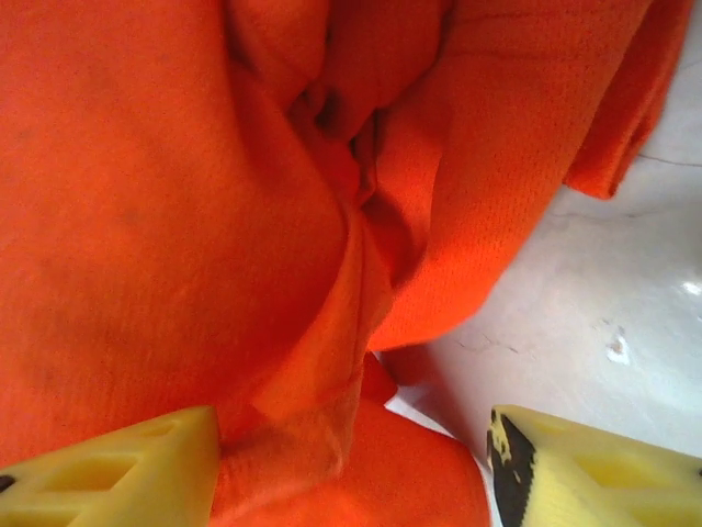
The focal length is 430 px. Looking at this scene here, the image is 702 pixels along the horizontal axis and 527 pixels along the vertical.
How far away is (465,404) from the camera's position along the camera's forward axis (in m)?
0.190

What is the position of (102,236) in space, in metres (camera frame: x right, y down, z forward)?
(-0.045, -0.005, 0.080)

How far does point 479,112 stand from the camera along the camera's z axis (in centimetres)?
9.5

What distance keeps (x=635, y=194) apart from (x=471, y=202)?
3.4cm

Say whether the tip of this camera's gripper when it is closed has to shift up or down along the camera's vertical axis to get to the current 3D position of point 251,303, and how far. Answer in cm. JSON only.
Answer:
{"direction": "up", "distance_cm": 2.7}

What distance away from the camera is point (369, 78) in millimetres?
111

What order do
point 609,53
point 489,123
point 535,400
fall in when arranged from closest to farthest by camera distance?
point 609,53, point 489,123, point 535,400

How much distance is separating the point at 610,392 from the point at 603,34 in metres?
0.093

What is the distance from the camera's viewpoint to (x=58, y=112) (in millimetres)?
78

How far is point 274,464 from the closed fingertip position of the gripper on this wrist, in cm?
1.8

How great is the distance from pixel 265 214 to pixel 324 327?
26mm

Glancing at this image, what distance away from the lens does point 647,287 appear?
0.097 metres

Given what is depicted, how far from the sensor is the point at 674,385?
0.102 meters

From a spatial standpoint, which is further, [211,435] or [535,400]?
[535,400]

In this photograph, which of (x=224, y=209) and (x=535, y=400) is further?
(x=535, y=400)

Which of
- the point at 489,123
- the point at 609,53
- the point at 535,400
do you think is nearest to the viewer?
the point at 609,53

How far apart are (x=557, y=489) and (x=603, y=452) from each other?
0.043ft

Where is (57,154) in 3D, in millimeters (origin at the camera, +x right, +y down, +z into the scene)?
(-53, -20, 78)

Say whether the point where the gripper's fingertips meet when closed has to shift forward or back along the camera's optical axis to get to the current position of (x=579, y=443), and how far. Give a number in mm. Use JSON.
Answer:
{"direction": "back", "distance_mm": 21}

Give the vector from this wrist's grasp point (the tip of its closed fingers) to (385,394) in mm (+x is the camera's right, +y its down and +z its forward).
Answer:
(21, 38, 148)

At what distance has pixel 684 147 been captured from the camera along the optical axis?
0.080 m

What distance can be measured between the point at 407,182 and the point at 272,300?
63mm

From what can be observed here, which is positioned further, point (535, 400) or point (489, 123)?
point (535, 400)

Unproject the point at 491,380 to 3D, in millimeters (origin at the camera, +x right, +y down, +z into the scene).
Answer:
(56, 44, 165)

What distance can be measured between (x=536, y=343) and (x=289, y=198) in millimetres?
93

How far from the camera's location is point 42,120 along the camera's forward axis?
0.254ft

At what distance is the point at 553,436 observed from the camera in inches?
2.91
